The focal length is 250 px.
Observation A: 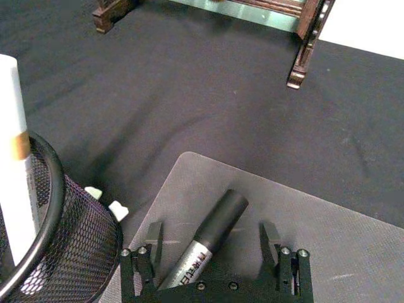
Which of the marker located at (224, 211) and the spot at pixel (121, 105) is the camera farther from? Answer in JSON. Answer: {"estimate": "spot at pixel (121, 105)"}
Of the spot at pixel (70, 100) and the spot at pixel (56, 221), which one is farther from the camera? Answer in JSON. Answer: {"estimate": "spot at pixel (70, 100)"}
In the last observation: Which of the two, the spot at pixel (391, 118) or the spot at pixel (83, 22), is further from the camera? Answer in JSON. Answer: {"estimate": "spot at pixel (83, 22)"}
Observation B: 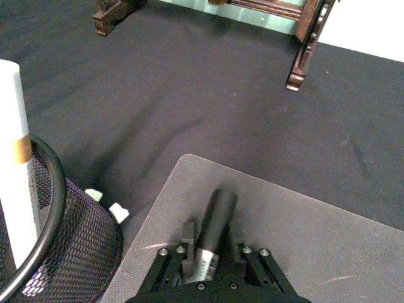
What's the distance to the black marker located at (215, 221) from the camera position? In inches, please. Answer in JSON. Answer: {"estimate_in": 6.7}
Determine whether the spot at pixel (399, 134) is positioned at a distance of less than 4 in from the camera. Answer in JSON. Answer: {"estimate": false}
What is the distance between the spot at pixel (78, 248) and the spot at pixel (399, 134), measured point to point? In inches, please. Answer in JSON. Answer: {"estimate_in": 11.0}
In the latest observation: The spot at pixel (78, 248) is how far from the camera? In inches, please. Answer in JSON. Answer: {"estimate_in": 5.1}
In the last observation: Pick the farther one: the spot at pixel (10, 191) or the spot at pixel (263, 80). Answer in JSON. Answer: {"estimate": "spot at pixel (263, 80)"}
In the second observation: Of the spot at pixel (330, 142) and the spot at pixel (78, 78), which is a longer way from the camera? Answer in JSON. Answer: {"estimate": "spot at pixel (78, 78)"}
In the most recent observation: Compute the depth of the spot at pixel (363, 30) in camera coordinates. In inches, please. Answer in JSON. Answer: {"estimate_in": 11.0}
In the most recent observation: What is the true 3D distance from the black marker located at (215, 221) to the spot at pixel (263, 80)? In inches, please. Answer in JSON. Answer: {"estimate_in": 6.8}
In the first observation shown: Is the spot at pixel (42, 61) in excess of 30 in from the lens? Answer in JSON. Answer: {"estimate": false}
